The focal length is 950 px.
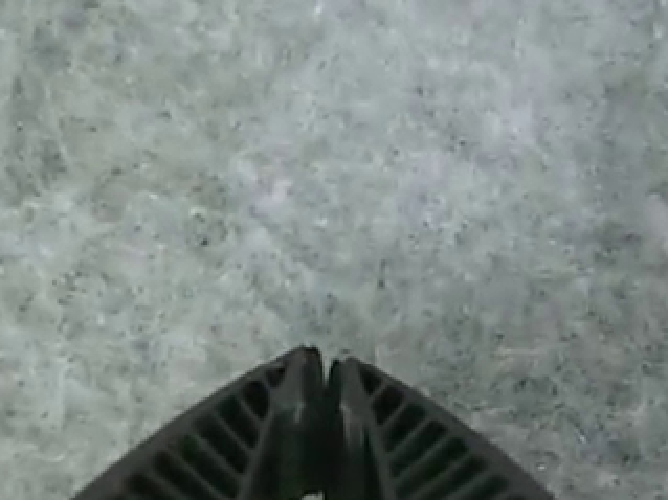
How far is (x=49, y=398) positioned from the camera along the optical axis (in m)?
0.155

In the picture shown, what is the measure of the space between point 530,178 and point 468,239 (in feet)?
0.054

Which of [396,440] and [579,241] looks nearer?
[396,440]

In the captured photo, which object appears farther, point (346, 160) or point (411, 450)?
point (346, 160)

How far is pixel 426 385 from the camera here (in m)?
0.162

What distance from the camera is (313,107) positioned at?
0.166 metres

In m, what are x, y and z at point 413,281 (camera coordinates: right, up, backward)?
(0.014, -0.005, -0.165)

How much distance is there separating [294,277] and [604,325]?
0.184 feet

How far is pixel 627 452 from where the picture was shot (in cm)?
16.6

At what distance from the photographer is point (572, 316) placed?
16.8cm

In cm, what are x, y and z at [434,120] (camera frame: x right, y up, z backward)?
(1.8, 2.3, -16.8)

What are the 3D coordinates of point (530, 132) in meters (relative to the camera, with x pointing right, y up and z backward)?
(0.036, 0.021, -0.171)

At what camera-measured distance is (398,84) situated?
0.168 meters

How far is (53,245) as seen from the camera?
6.20 inches

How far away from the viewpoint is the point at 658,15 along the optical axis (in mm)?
177

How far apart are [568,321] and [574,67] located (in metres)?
0.047

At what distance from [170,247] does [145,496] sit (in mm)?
63

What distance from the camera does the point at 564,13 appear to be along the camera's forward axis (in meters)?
0.174

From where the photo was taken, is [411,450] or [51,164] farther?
[51,164]

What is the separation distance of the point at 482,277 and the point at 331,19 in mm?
53
